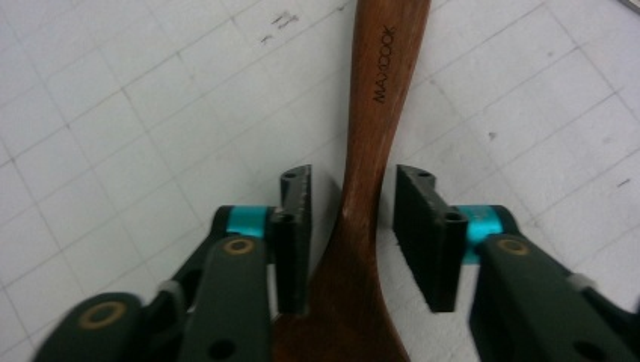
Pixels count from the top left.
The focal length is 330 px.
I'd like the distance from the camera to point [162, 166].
~11.5 cm

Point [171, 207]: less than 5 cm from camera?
No

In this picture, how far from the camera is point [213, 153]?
~11.5 cm

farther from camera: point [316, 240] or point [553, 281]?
Point [316, 240]

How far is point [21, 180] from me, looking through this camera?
~11.8 cm

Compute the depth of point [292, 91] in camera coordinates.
~11.5 cm

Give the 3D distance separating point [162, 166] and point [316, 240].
~6.0 cm

